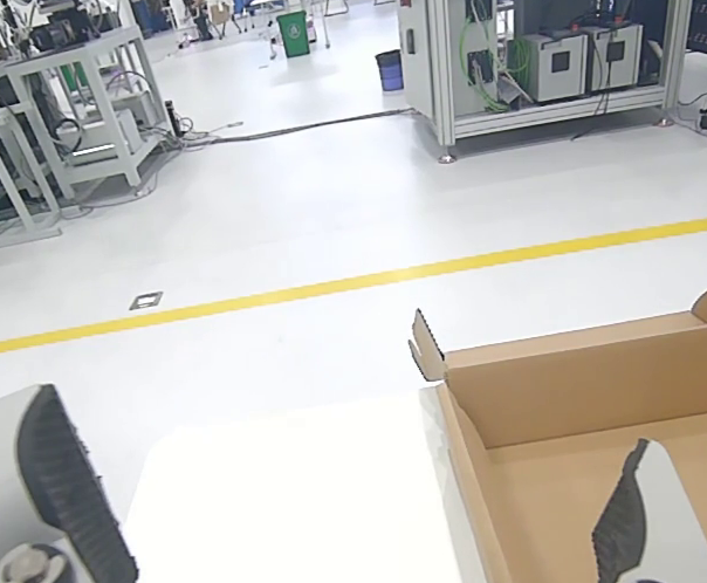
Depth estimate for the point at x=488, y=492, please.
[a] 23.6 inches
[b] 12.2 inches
b
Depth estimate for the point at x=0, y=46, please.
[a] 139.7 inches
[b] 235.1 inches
a
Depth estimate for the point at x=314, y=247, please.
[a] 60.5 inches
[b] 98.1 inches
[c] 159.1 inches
b
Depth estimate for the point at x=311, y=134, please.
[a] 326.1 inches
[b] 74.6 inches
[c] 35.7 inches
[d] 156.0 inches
d
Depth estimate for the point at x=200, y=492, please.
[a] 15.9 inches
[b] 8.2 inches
a
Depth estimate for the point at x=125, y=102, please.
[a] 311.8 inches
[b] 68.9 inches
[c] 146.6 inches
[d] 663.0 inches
c
